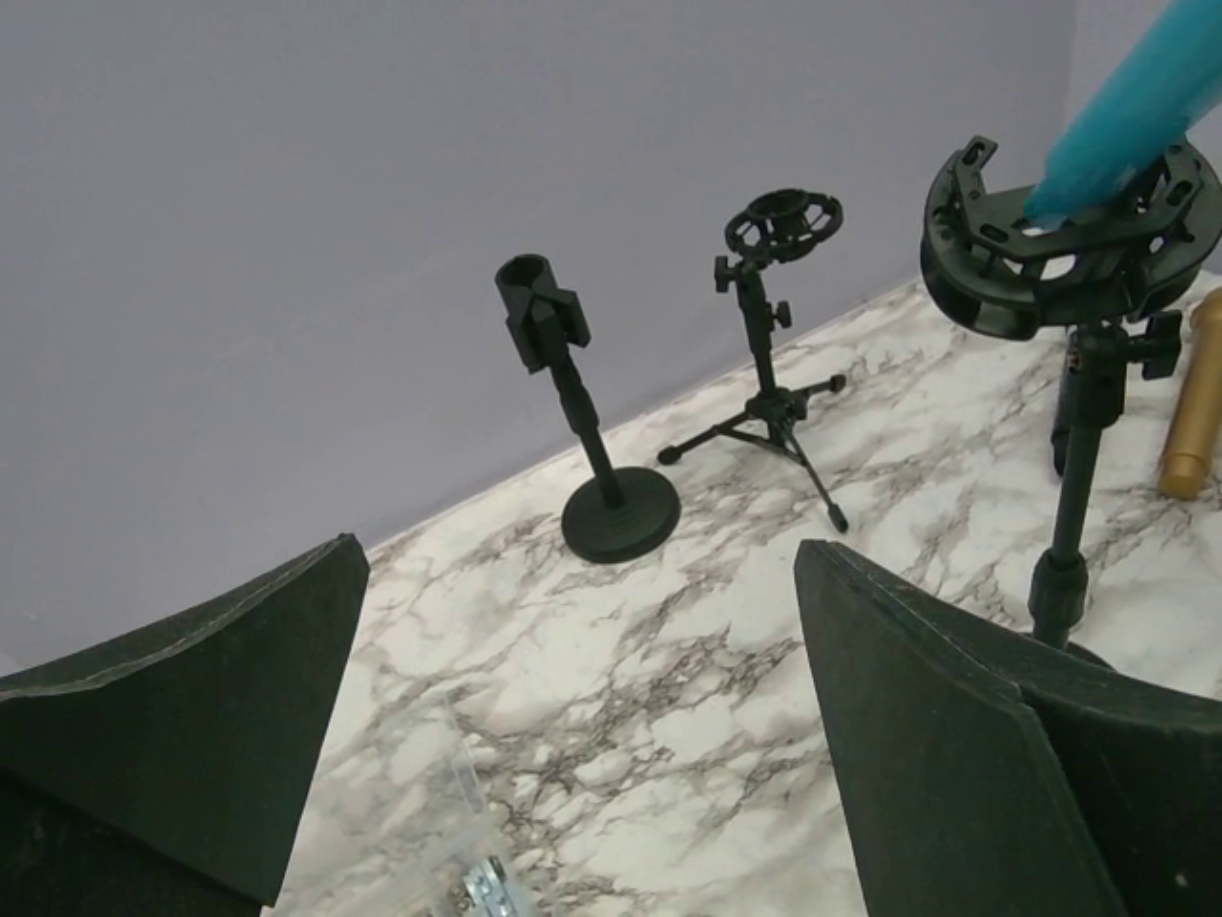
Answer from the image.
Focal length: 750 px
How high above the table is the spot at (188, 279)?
It's 11.9 inches up.
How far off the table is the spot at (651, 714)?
It's 0.0 inches up.
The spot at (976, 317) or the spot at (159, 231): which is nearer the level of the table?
It's the spot at (976, 317).
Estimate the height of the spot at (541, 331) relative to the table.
Its height is 8.7 inches.
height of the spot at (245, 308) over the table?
It's 10.4 inches up.
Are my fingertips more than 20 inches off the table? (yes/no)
no
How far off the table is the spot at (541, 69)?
It's 13.5 inches up.
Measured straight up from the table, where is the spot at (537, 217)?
It's 9.2 inches up.
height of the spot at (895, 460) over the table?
It's 0.0 inches up.
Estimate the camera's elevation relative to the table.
The camera is at 18.3 inches.
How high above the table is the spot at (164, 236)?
It's 13.2 inches up.
